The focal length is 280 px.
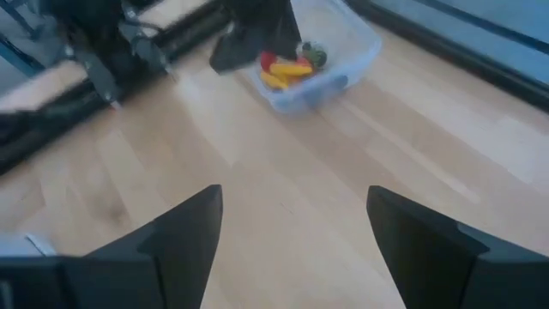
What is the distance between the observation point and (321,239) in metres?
0.31

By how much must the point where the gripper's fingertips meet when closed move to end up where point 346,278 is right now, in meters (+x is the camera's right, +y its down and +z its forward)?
(0.064, 0.113, 0.180)

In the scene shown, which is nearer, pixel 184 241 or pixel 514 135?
pixel 184 241

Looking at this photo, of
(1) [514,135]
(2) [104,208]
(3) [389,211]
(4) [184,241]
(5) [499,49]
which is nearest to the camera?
(4) [184,241]

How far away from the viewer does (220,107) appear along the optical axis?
1.418ft

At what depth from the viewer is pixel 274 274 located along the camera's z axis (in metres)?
0.30

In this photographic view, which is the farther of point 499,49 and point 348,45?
point 499,49

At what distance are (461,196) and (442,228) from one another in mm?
292

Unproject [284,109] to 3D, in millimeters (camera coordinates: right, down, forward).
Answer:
(14, -61, 390)

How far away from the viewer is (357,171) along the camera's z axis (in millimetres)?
344

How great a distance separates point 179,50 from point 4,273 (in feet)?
1.74

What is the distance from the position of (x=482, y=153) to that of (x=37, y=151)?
0.65 meters

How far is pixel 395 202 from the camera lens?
88 millimetres

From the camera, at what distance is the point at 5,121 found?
0.40m

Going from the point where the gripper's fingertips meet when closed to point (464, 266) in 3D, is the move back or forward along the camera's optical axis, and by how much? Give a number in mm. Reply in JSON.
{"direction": "back", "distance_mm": 48}

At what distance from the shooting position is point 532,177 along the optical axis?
304 millimetres

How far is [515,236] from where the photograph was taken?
28.0 cm

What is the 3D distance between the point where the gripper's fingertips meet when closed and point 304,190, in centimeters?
23.8

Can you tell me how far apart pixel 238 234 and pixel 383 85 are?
0.29m

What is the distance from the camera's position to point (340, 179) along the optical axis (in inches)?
13.46

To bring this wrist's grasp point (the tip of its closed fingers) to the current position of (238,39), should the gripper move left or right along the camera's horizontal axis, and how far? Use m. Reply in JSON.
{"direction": "left", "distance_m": 0.045}

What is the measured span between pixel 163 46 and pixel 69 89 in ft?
0.60

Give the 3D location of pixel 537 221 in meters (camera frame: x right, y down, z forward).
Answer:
(0.271, 0.070, 0.283)

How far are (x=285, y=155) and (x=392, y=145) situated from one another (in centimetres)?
13.8

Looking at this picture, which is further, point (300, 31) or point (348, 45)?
point (300, 31)

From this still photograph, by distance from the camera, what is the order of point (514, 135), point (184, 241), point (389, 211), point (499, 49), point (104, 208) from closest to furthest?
point (184, 241), point (389, 211), point (514, 135), point (104, 208), point (499, 49)

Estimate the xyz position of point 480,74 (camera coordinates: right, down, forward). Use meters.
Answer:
(0.283, -0.108, 0.376)
